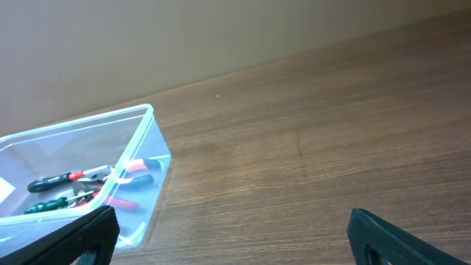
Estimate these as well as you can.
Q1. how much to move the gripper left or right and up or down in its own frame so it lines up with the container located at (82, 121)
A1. left: 24.4 cm, down: 7.3 cm

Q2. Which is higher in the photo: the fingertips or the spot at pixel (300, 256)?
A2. the fingertips

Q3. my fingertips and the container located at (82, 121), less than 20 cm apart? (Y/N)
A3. N

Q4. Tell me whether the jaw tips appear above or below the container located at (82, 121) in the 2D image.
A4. below

